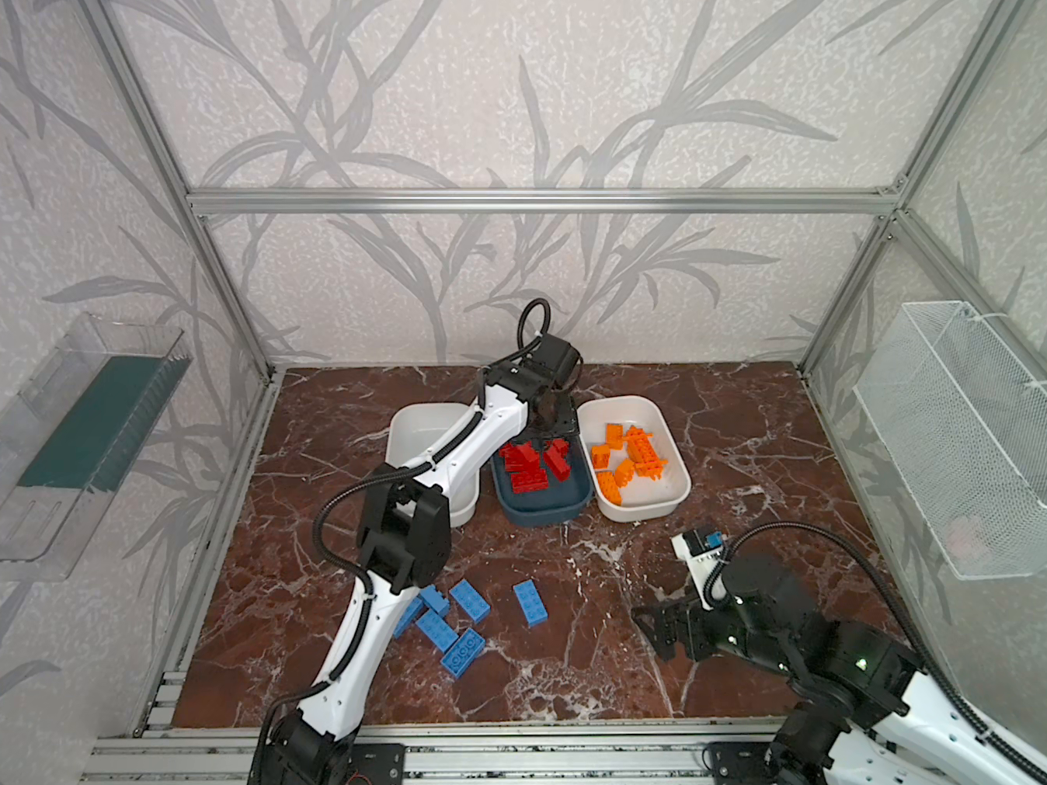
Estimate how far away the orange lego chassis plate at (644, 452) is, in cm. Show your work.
True span ≈ 11.2 cm
Opposite edges: (629, 425), (658, 478)
Span in pixels = √((658 − 629)² + (478 − 425)²) = 60 px
Focal length ≈ 570 px
Distance = focal length × true span ÷ span in pixels = 570 × 11.2 ÷ 60 = 106.4 cm
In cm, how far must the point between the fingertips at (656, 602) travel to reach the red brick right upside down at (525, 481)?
33.9
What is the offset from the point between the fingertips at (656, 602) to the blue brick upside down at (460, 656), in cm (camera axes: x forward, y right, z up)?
7.7, -26.7, -10.4
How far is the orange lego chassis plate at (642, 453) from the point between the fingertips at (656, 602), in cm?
33.4
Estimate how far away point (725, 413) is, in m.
1.160
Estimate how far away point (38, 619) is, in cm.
69.5
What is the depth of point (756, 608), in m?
0.561
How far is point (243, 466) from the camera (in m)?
1.106
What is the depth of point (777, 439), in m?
1.112
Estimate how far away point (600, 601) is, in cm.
90.2
